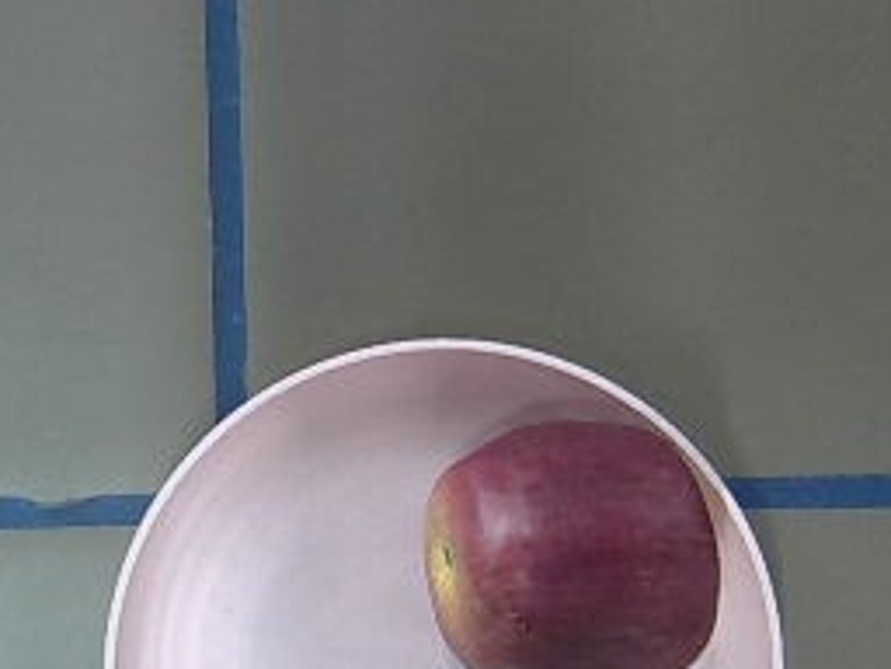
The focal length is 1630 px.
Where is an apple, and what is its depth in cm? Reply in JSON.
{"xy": [569, 531], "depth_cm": 41.8}
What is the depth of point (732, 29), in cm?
48.2
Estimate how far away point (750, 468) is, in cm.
49.5
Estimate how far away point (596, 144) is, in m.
0.486
